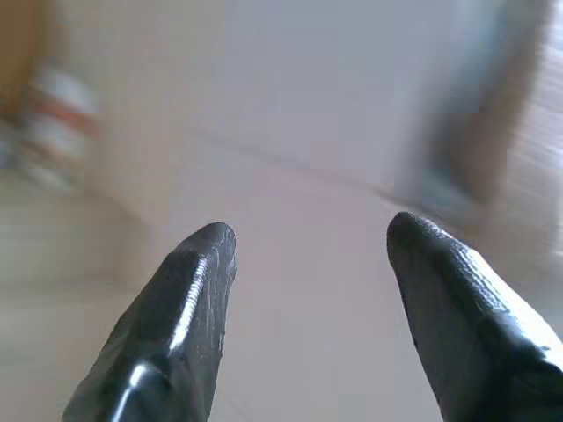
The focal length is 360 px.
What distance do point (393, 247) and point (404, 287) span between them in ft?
0.04

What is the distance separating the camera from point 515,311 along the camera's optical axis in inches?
2.36

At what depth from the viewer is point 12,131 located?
2.851 feet

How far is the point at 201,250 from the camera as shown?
0.08 meters

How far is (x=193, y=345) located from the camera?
6.2cm

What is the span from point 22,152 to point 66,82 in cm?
20.1

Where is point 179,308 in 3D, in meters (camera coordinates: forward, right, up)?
(0.061, -0.018, -0.017)

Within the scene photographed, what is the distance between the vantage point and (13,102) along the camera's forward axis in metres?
0.86

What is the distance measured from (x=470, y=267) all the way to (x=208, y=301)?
0.167ft

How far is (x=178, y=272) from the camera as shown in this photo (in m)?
0.07

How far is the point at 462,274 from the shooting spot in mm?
67

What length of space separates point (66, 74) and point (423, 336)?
1032 mm

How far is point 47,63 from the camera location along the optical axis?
87.1 centimetres

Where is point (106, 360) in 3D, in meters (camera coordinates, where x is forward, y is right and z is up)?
(0.057, -0.028, -0.025)

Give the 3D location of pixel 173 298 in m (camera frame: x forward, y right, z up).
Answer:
(0.063, -0.019, -0.016)

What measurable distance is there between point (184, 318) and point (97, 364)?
1.5 cm

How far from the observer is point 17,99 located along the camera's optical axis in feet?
2.82
